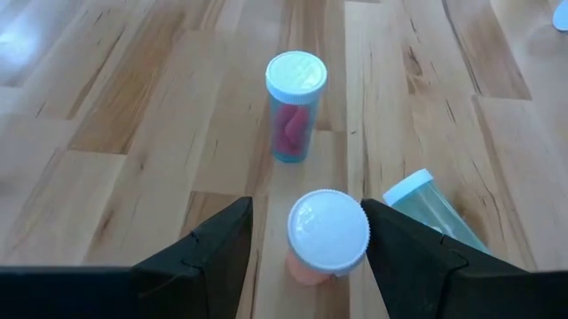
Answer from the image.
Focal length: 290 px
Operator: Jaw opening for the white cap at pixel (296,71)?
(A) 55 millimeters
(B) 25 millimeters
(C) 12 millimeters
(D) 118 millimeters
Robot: (B) 25 millimeters
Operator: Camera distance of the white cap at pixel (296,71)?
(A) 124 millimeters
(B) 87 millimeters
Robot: (A) 124 millimeters
